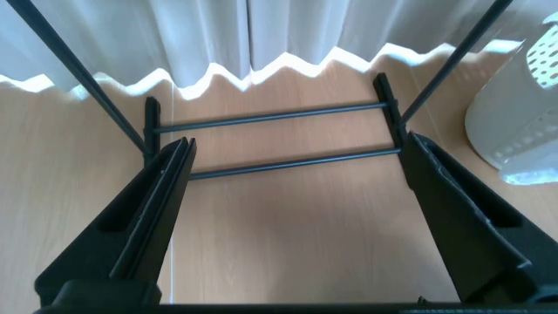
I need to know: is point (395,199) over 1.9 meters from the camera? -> no
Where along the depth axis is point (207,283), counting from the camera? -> ~0.716 meters
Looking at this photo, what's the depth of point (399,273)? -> ~0.733 meters
